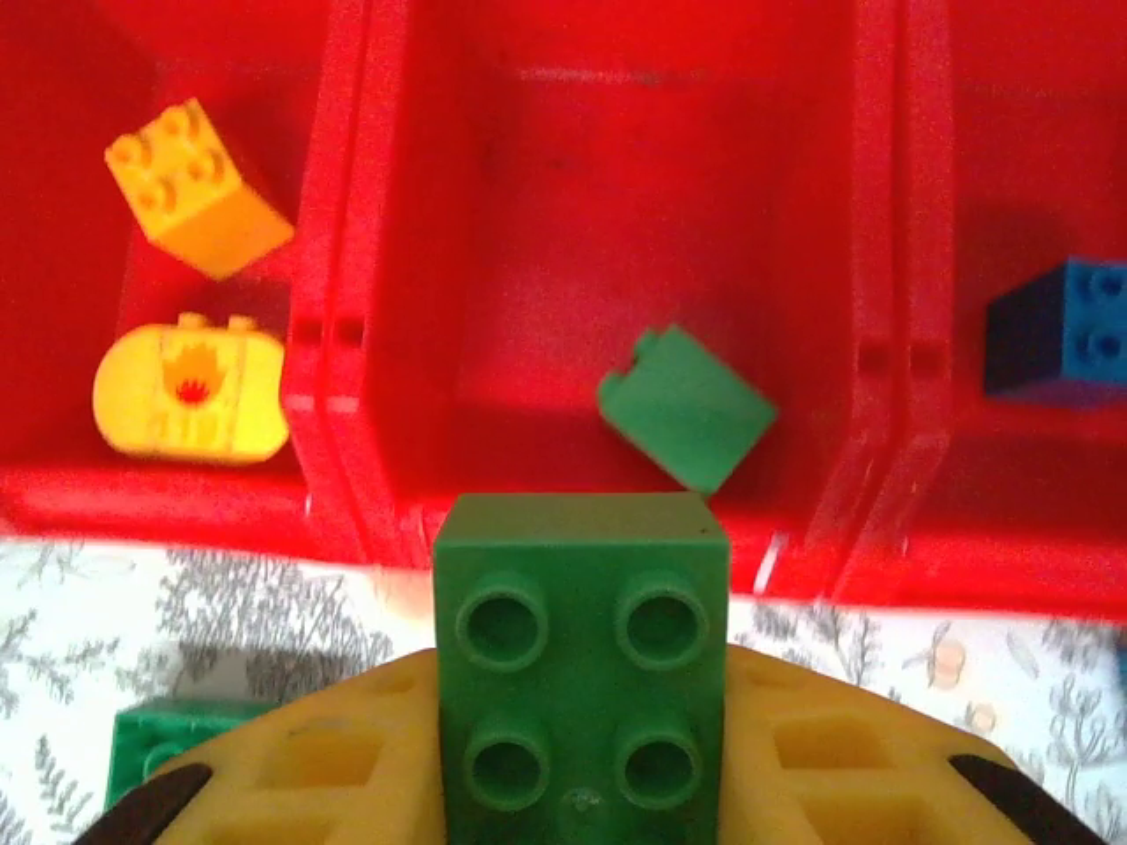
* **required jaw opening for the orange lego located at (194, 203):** 3.3 cm.
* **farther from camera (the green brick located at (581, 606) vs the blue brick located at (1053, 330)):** The blue brick.
